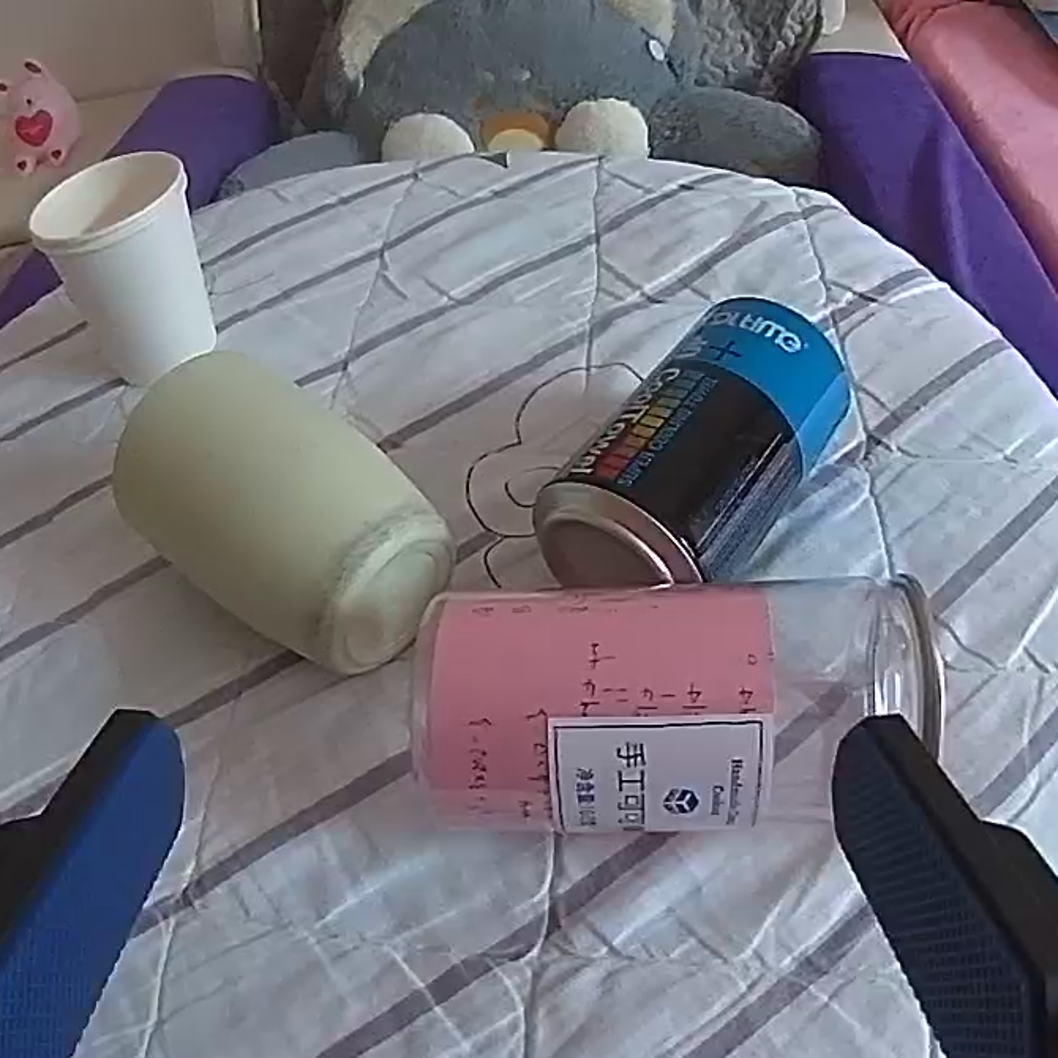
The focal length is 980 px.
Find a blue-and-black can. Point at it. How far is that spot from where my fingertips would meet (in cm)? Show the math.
Where the fingertips would meet: pixel (511, 742), depth ≈ 12.9 cm
Blue-and-black can: pixel (682, 483), depth ≈ 28.5 cm
Forward = object depth − fingertip depth = 28.5 − 12.9 = 15.6 cm
Right of the fingertips ≈ 5.2 cm
Down from the fingertips ≈ -3.3 cm
Straight-line distance = √(forward² + right² + down²) = √(15.6² + 5.2² + (-3.3)²) = 16.8 cm
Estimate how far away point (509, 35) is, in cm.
94.2
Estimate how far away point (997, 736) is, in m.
0.268
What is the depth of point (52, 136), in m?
1.218
